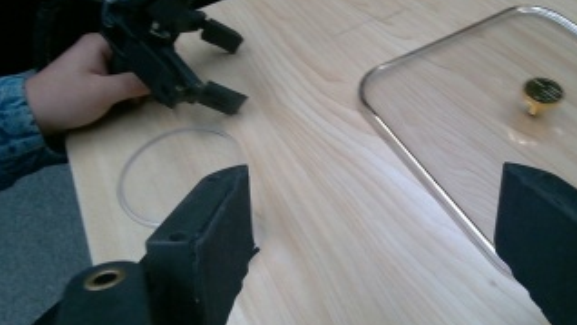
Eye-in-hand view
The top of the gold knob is 28 millimeters above the table.
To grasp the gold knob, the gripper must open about 30 millimeters.
